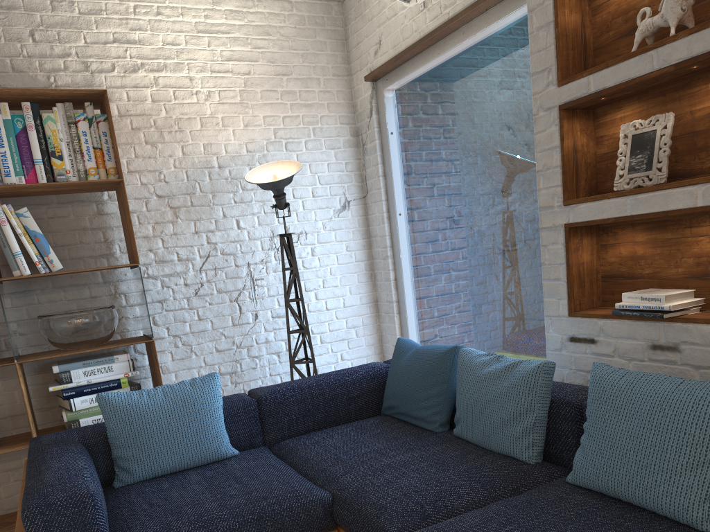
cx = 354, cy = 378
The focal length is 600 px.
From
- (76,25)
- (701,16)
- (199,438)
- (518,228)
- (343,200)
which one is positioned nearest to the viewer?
(701,16)

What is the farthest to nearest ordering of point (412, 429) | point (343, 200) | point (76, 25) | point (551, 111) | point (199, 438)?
point (343, 200) → point (76, 25) → point (412, 429) → point (199, 438) → point (551, 111)

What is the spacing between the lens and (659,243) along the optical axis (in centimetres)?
224

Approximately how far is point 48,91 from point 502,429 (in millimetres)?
2612

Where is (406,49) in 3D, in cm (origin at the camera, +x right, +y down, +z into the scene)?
(28, -180, 331)

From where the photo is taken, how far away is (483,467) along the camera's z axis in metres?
2.23

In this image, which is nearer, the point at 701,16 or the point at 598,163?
the point at 701,16

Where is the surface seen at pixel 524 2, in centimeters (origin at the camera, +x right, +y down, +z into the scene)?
(73, -163, 262)

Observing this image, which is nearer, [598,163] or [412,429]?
[598,163]

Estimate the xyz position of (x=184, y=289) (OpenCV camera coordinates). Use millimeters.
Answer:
(-1032, -542, 3665)

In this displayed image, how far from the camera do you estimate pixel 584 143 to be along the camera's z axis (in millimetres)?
2366

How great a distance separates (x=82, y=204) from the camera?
11.0 ft

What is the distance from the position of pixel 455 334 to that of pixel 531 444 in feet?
5.02

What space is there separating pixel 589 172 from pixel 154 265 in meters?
2.42

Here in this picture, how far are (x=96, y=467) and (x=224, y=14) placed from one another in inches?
107

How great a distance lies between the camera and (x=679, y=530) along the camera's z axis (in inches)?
63.5

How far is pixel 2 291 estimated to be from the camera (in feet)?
10.0

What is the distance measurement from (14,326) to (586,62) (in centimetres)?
305

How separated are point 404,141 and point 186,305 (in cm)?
168

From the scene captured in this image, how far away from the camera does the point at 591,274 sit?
2474 millimetres

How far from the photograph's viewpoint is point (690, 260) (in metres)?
2.14

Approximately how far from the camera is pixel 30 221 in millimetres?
2958

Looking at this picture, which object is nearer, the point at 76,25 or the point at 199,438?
the point at 199,438
